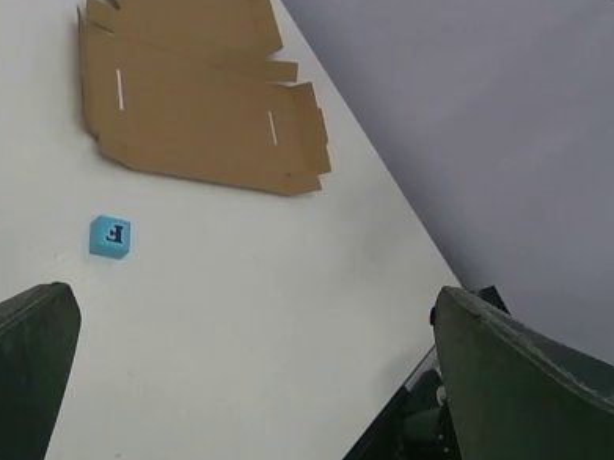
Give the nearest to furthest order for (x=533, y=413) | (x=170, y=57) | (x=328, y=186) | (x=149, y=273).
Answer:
(x=533, y=413), (x=149, y=273), (x=170, y=57), (x=328, y=186)

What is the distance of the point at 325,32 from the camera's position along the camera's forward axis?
87.8 cm

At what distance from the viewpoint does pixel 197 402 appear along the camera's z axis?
524mm

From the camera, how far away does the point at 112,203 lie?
54.4 centimetres

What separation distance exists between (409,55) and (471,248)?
28.1 cm

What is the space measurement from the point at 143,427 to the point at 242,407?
10.0 cm

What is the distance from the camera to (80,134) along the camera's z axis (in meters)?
0.549

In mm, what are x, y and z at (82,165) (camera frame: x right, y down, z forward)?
(-201, -57, 538)

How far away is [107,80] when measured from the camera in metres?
0.591

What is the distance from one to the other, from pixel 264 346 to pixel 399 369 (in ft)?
0.631

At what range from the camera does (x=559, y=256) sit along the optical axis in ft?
2.663

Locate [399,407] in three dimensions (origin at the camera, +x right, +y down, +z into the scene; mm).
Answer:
(100, 193, 676)

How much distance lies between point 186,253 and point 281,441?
196 mm

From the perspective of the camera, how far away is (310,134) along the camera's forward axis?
2.434 ft

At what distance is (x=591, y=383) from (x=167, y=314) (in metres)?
0.479

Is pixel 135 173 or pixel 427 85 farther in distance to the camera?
pixel 427 85

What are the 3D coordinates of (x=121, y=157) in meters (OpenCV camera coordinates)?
(-0.172, -0.067, 0.563)

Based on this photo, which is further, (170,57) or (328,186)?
(328,186)

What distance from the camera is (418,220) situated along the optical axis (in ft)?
2.799

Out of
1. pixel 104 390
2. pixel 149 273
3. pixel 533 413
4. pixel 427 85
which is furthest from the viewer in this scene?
pixel 427 85

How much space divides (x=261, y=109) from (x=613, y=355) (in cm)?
55.6

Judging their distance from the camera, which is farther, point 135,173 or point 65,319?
point 135,173

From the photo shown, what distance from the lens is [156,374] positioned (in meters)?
0.508
